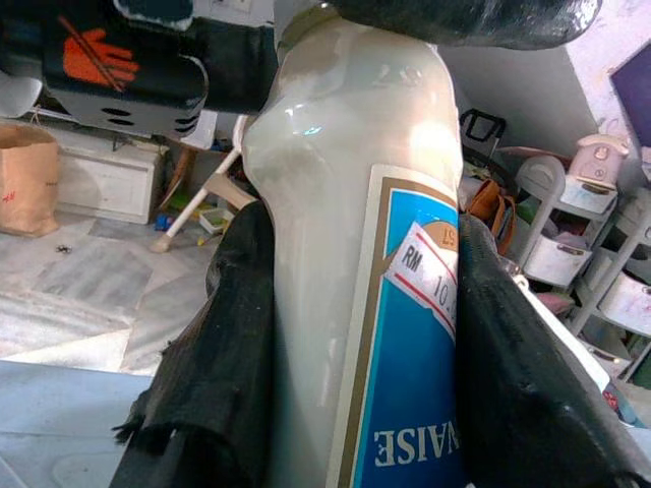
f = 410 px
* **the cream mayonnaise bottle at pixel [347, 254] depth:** 0.066 meters.
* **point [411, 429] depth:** 0.064 meters.
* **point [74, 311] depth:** 1.102 meters.
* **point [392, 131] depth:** 0.076 meters.
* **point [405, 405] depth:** 0.060 meters.
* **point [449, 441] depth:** 0.067 meters.
